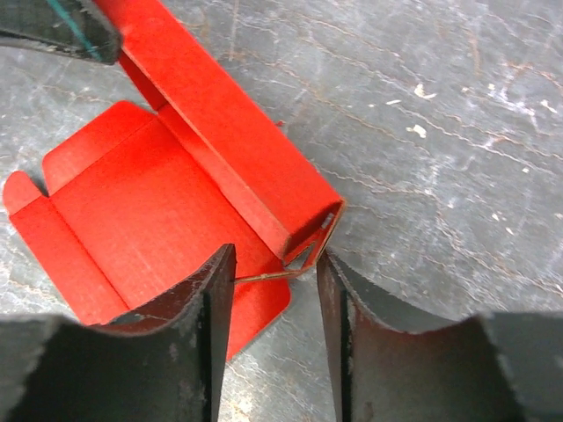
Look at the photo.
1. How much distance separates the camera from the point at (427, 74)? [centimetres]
20.5
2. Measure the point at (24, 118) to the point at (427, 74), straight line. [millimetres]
252
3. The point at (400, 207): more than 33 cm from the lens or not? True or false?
false
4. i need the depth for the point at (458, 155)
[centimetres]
19.7
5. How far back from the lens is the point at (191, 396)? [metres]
0.070
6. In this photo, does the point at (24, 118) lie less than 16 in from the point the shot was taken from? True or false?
true
